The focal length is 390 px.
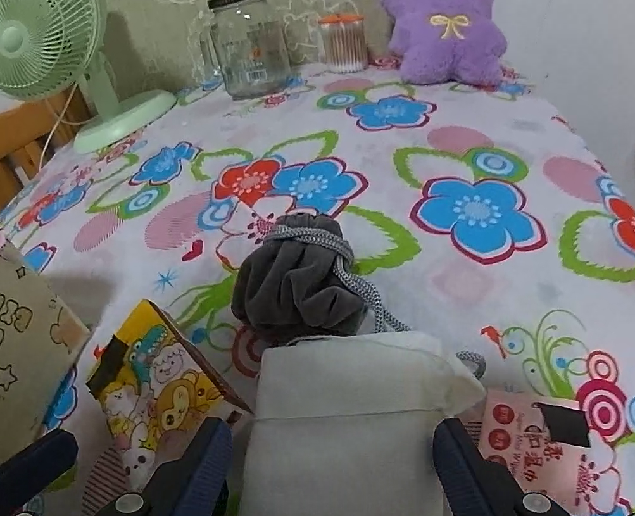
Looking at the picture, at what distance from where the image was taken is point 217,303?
0.202m

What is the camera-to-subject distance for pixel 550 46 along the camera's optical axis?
457mm

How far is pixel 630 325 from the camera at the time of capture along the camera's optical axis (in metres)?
0.146

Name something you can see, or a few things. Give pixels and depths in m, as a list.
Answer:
- pink wipes packet (536, 443): 0.111 m
- grey drawstring pouch (299, 285): 0.158 m
- pale folded cloth (347, 462): 0.110 m

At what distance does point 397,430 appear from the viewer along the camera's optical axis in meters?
0.113

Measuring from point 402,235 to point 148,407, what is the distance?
0.514 feet

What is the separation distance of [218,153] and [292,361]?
0.262 m

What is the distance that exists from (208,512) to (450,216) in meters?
0.200

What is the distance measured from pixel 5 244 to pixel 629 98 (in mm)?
791

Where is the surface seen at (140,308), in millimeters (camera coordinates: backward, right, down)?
(-163, -80, 20)

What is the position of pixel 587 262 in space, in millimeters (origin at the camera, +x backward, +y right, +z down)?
(-180, 149, -4)

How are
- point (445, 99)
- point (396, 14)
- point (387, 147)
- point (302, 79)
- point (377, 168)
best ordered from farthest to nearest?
point (302, 79)
point (396, 14)
point (445, 99)
point (387, 147)
point (377, 168)

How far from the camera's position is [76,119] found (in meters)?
0.601

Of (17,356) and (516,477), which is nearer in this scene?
(516,477)

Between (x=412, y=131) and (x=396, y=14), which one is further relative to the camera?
(x=396, y=14)

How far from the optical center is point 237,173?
30.7cm

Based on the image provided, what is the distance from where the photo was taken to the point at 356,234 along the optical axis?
0.734ft

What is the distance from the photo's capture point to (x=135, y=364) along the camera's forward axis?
0.146 metres
